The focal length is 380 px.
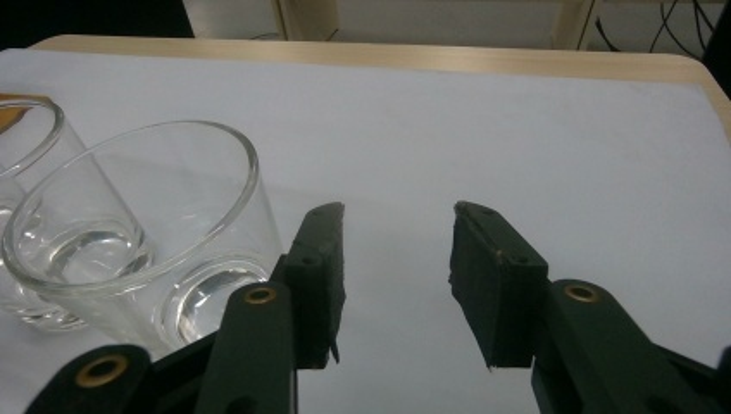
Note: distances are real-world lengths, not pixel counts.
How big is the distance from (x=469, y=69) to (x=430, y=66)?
0.039 m

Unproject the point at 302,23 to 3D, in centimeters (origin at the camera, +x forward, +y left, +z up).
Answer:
(177.2, 29.9, 87.4)

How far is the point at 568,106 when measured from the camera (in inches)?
10.81

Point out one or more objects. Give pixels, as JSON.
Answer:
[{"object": "glass", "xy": [138, 240]}]

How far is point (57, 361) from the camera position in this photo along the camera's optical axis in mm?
167

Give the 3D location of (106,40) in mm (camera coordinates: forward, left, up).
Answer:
(510, 356, 229)

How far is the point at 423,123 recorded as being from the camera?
0.900 ft

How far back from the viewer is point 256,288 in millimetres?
71

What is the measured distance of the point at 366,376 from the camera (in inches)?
5.97

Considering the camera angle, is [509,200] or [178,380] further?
[509,200]

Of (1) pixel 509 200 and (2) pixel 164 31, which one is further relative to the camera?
(2) pixel 164 31

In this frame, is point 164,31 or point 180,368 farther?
point 164,31

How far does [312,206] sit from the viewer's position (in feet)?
0.733

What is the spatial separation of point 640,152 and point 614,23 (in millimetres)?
2116

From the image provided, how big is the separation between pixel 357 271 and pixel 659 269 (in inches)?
5.61

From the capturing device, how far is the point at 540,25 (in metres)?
1.997

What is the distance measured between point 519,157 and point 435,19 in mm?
2213

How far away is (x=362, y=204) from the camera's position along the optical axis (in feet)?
0.724
